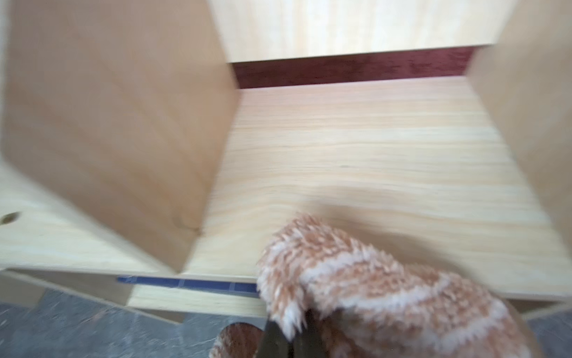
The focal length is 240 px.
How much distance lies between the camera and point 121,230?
0.308 ft

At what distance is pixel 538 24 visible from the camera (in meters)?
0.125

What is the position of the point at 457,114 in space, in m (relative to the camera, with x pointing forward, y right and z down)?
(0.165, 0.121, -0.042)

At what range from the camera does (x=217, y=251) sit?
5.08 inches

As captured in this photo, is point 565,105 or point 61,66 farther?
point 565,105

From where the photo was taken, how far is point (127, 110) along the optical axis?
0.095 metres

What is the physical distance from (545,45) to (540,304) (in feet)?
0.402

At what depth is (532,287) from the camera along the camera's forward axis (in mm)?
104

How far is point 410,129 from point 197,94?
0.460 feet

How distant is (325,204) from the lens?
0.450ft

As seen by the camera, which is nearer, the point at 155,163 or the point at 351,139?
the point at 155,163

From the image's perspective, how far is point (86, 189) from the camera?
0.267 ft

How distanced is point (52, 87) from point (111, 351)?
403 millimetres

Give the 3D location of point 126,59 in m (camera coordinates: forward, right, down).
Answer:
(0.094, -0.064, -0.044)

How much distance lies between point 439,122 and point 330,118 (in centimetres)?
7.4

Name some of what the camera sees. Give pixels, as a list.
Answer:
- tan striped cloth [375, 298]

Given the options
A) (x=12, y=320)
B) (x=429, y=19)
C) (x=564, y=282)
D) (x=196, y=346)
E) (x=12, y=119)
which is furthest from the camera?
(x=12, y=320)

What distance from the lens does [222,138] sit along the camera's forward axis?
0.169 m
